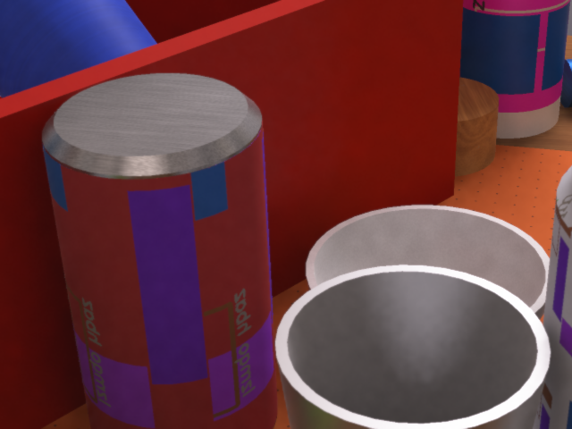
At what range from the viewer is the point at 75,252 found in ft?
1.06

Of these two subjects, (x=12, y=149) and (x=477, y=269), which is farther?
(x=477, y=269)

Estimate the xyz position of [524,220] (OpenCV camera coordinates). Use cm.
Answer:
(11.0, 0.3, 49.6)

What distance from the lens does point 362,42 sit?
1.419 ft

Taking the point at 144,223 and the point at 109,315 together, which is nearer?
the point at 144,223

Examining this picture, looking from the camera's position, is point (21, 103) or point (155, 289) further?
point (21, 103)

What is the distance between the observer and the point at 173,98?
1.087ft

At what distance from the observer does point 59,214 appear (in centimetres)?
32.2

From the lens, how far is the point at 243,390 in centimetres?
34.8

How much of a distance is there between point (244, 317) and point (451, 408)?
7.0cm

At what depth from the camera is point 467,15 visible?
54.7 centimetres

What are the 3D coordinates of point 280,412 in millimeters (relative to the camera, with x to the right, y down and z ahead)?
(-2, 71, 389)

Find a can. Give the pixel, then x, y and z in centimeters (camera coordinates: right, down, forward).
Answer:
[166, 252], at (-3.4, 1.1, 31.1)

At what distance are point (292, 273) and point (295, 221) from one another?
0.02m

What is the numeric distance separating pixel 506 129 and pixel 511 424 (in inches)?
13.16

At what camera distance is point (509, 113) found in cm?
56.1

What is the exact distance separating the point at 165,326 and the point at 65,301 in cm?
6.3

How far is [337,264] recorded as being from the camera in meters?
0.43
